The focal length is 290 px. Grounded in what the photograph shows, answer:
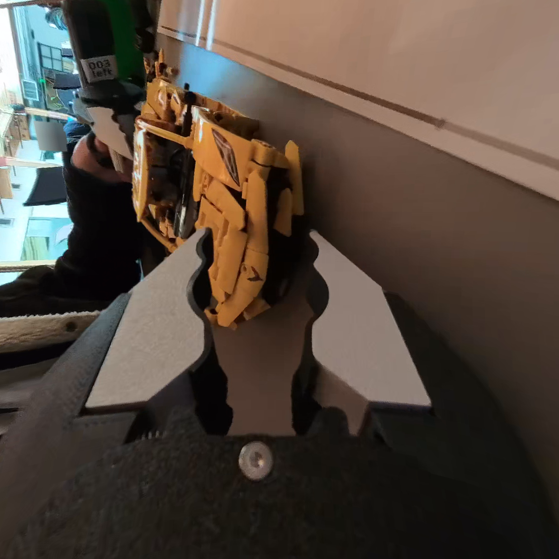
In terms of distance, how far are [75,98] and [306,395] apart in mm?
405

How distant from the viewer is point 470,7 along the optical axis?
8.4 cm

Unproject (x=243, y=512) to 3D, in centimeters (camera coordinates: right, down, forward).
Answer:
(-0.6, 3.5, 4.6)

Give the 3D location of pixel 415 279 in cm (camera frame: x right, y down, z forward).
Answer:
(4.9, -0.1, 10.8)

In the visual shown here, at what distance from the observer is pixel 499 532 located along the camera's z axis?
0.050m

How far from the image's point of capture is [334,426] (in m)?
0.060

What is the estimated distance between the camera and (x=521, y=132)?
0.257 ft

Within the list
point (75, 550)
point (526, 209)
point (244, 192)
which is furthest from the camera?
point (244, 192)

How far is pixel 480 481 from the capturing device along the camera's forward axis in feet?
0.181

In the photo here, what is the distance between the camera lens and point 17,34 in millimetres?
4084

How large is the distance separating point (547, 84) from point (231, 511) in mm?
115

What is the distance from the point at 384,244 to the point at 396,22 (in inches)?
3.15

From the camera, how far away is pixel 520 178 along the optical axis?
0.260 ft

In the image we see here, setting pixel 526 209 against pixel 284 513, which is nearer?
pixel 284 513

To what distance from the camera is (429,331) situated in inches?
3.26

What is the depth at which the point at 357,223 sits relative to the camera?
12.7cm

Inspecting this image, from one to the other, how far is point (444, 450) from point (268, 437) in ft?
0.109

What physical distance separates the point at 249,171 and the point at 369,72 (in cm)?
6.2

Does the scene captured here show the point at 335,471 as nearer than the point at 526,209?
Yes

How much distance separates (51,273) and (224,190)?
51.3cm

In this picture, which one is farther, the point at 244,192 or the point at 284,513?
the point at 244,192

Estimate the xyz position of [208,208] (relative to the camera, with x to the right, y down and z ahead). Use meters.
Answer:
(-0.040, -0.039, 0.154)

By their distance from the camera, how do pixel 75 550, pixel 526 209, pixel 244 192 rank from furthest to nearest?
pixel 244 192, pixel 526 209, pixel 75 550
